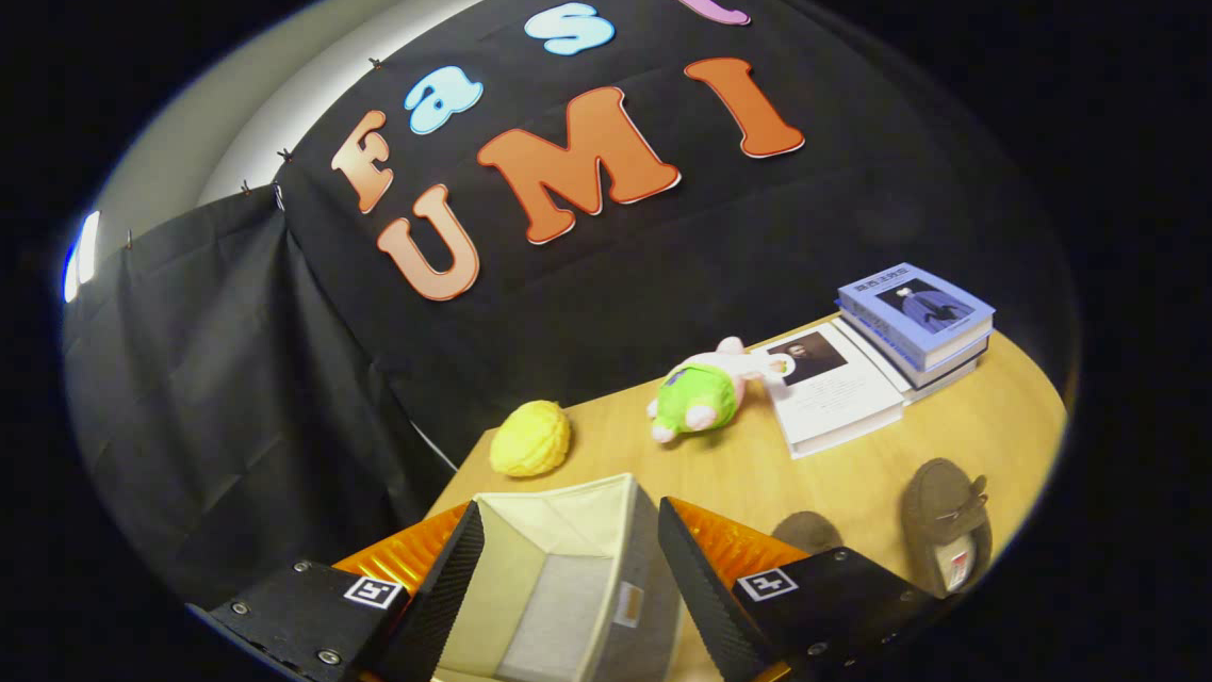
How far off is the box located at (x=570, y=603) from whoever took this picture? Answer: Around 30.5 centimetres.
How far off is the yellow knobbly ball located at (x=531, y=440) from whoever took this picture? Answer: Around 57.9 centimetres.
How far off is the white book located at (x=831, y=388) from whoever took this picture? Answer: Around 37.2 centimetres.
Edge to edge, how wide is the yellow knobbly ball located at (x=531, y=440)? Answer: roughly 14.5 centimetres
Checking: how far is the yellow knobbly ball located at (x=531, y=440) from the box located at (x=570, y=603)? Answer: I get 32.4 centimetres.
